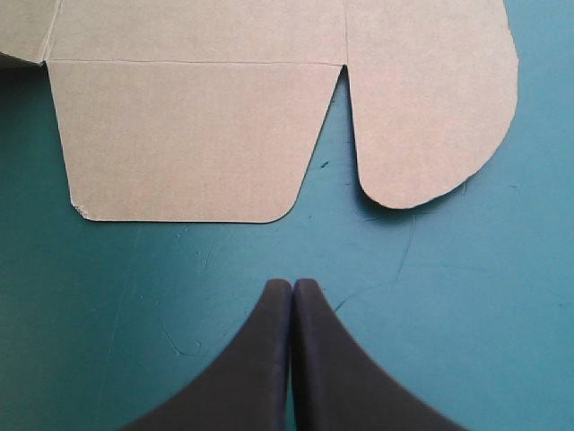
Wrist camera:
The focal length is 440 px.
Operator: Taking depth into account, what's the distance between pixel x=327, y=286 and pixel x=201, y=356? Reply in plain English.
Robot: Somewhere around 6.9cm.
Operator: Identify whichever of pixel x=230, y=107 and pixel x=201, y=356 lies farther from the camera. Reply in plain English.
Robot: Pixel x=230, y=107 is farther.
Operator: Is the gap between the camera and pixel x=409, y=255 smaller than 10cm? Reply YES or NO.
Robot: NO
Operator: Let me know the depth of pixel x=199, y=45. Reply in plain English.
Robot: Maybe 26.1cm.
Operator: What's the distance between pixel x=457, y=178 and pixel x=230, y=107? Reply in plain English.
Robot: ~12.7cm
Operator: In this picture, how far from the camera is pixel x=457, y=178? Reply in plain English.
Robot: Its depth is about 22.9cm.
Operator: So how far away from us is pixel x=327, y=286 in this picture? Reply in plain English.
Robot: It's 21.9cm away.
